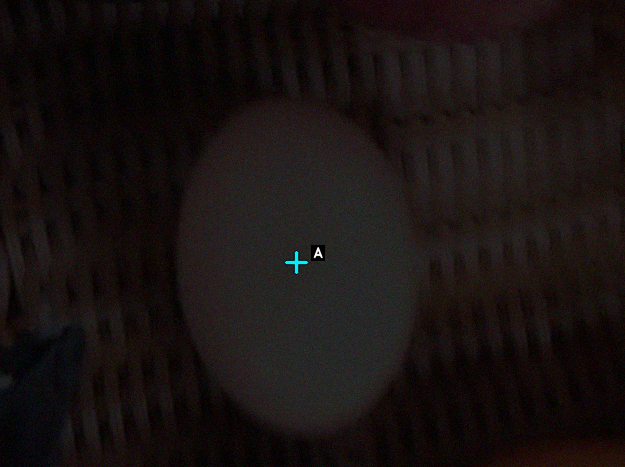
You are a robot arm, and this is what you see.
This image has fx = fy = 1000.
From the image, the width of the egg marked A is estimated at 4 cm.
